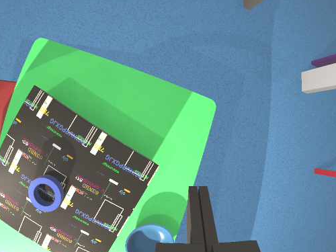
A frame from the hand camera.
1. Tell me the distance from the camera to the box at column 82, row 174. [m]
0.269 m.
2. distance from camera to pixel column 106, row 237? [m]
0.275 m.
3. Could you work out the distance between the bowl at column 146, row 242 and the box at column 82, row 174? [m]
0.186 m.
